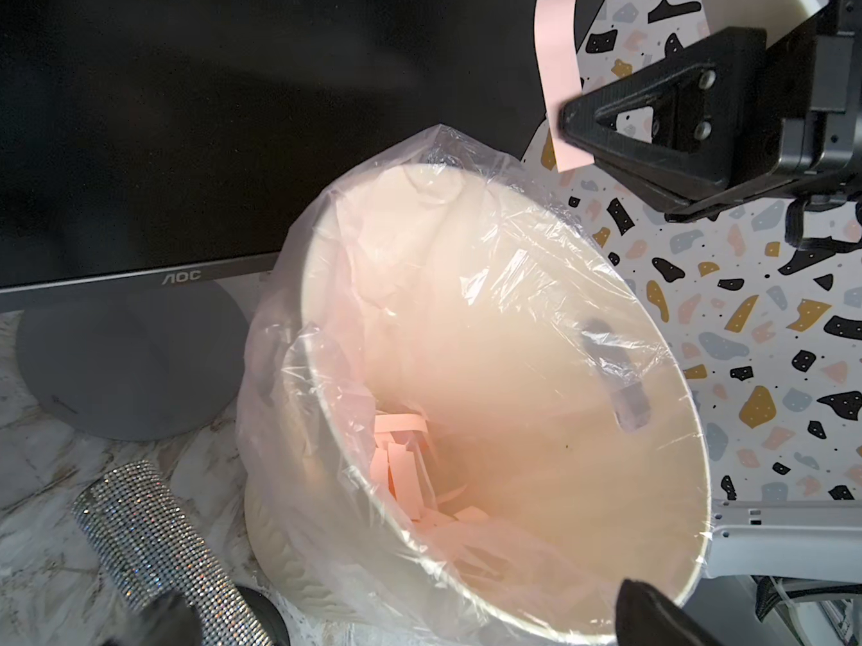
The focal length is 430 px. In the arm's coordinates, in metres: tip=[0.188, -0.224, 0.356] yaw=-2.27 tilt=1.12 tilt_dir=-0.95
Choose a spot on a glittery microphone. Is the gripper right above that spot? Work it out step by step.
Glittery microphone: pixel (173, 564)
Going straight down, the gripper lands at: (272, 642)
Error right in the image: about -0.049 m
Error up in the image: about 0.027 m
Image right, in the arm's axes = (cos(yaw), sin(yaw)) = (cos(-2.27), sin(-2.27)) = (-0.644, -0.765)
Image up, in the arm's axes = (-sin(yaw), cos(yaw)) = (0.765, -0.644)
Move = error right * image right + error up * image up = -0.049 * (-0.644, -0.765) + 0.027 * (0.765, -0.644) = (0.052, 0.020) m
New position = tip + move = (0.188, -0.224) + (0.052, 0.020) = (0.240, -0.204) m
Length of the move = sqrt(0.052^2 + 0.020^2) = 0.056 m
Lined up (within 0.02 m)? 0.056 >= 0.02, so no
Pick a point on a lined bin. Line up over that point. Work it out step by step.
Lined bin: pixel (519, 413)
Going straight down, the gripper lands at: (272, 642)
Error right in the image: about 0.184 m
Error up in the image: about 0.159 m
Image right, in the arm's axes = (cos(yaw), sin(yaw)) = (cos(-2.27), sin(-2.27)) = (-0.644, -0.765)
Image up, in the arm's axes = (-sin(yaw), cos(yaw)) = (0.765, -0.644)
Move = error right * image right + error up * image up = 0.184 * (-0.644, -0.765) + 0.159 * (0.765, -0.644) = (0.003, -0.243) m
New position = tip + move = (0.188, -0.224) + (0.003, -0.243) = (0.191, -0.467) m
Length of the move = sqrt(0.003^2 + (-0.243)^2) = 0.243 m
Lined up before moving (within 0.02 m)? 0.243 >= 0.02, so no
